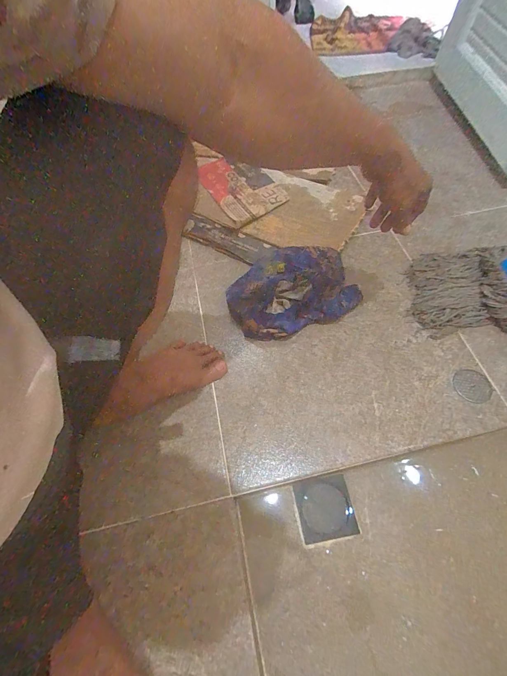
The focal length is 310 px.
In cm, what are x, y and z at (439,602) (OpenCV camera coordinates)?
(29.4, 41.8, 48.3)

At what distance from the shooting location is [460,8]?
3.425ft

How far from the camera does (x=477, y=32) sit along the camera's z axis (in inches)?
46.32

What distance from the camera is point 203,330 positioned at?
2.147 feet

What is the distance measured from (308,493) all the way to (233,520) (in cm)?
16.5

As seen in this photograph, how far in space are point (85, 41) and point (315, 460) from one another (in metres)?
0.542

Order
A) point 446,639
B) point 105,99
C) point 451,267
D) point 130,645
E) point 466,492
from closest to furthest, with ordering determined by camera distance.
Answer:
point 105,99, point 130,645, point 446,639, point 466,492, point 451,267

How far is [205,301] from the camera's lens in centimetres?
69.2

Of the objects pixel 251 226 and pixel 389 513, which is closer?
pixel 389 513

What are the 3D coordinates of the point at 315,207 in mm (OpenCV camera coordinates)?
(164, -344, 809)

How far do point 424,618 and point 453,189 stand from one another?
1023mm

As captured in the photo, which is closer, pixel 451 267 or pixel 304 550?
pixel 304 550

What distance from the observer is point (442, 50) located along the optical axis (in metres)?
1.242

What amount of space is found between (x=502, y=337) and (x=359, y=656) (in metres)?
0.603

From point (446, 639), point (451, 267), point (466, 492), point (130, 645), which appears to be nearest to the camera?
point (130, 645)

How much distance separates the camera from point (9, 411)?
20.4 centimetres

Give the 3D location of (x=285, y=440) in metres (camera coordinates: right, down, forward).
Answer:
(0.055, 0.179, 0.532)

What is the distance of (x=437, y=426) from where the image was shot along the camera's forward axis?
531 millimetres

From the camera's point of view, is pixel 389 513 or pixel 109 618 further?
pixel 389 513

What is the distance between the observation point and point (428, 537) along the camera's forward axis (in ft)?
1.719

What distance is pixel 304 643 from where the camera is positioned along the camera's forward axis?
470mm

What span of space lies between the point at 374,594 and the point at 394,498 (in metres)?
0.151

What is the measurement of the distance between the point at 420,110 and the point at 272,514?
5.081 ft
